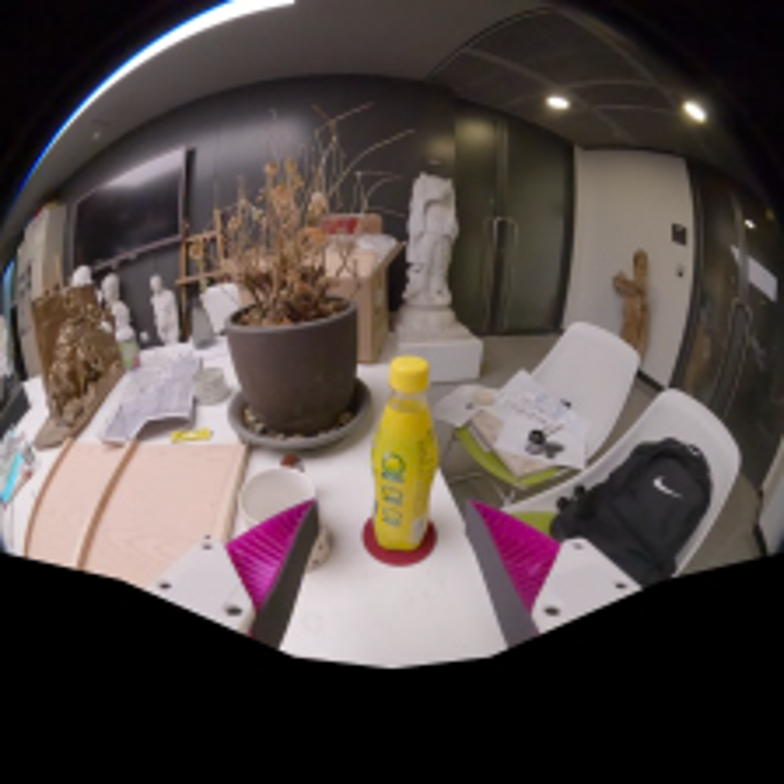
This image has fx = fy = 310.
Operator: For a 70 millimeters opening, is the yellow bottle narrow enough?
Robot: Yes
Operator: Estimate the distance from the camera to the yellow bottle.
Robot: ~243 millimeters
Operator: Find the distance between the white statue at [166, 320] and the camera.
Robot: ~1921 millimeters
